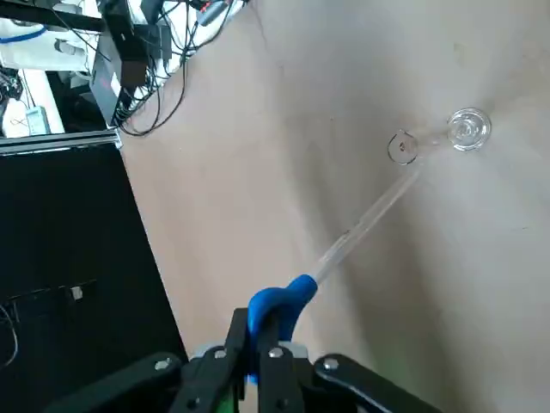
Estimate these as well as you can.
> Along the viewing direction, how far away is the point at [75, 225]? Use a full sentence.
The depth at the point at [75, 225] is 118.2 cm.
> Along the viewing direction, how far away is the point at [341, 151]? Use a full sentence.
The depth at the point at [341, 151] is 63.3 cm.
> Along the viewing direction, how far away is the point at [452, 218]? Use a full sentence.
The depth at the point at [452, 218] is 52.8 cm.
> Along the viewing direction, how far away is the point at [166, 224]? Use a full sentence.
The depth at the point at [166, 224] is 118.3 cm.
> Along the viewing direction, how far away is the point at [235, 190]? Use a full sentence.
The depth at the point at [235, 190] is 87.8 cm.
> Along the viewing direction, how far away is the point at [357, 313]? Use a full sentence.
The depth at the point at [357, 313] is 70.2 cm.
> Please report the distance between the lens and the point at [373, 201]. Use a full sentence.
From the viewpoint of this photo, the point at [373, 201] is 61.5 cm away.
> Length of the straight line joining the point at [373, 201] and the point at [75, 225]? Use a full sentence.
The distance from the point at [373, 201] to the point at [75, 225] is 106.5 cm.
